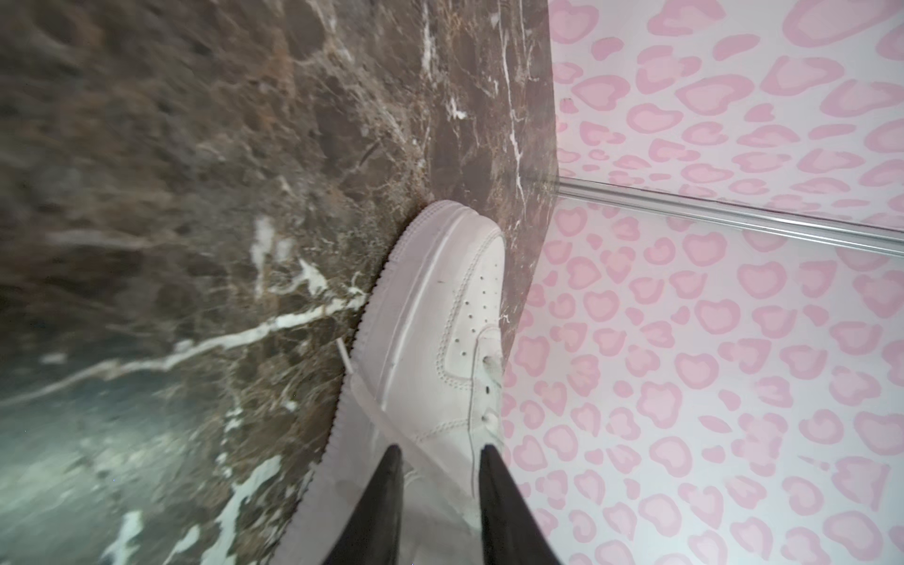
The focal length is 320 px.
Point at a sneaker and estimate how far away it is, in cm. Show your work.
Pixel: (422, 385)
Endpoints: (345, 377), (500, 430)
Size in the image = √((500 - 345)² + (430 - 377)²) = 164 px
Physical size ≈ 8.6 cm
Distance from the camera = focal length · physical size / size in the image = 320 · 8.6 / 164 = 16.8 cm
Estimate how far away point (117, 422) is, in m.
0.088
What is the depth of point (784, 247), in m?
0.607
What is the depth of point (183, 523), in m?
0.114
